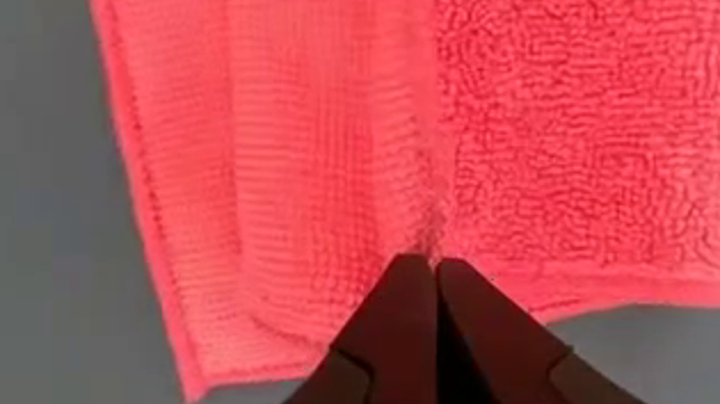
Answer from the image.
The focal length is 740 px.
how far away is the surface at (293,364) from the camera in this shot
That's 16.8 cm.

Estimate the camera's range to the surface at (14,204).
I'd say 17.5 cm.

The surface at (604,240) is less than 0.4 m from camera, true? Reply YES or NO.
YES

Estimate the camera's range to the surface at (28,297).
I'd say 17.8 cm.

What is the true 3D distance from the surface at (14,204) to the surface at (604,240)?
13.6 cm

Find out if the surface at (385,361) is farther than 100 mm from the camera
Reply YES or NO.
NO

